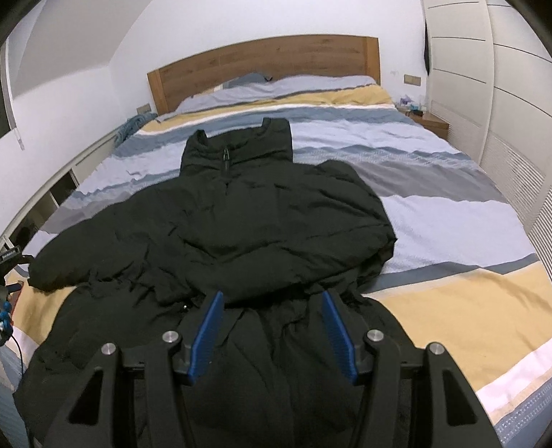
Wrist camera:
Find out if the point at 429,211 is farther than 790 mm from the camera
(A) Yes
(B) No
B
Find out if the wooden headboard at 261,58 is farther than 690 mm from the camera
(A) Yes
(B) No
A
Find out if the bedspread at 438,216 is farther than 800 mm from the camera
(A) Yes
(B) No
B
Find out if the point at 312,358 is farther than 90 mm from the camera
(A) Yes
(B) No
A
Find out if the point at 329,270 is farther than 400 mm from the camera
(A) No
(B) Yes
A
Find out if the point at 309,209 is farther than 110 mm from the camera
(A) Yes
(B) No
A
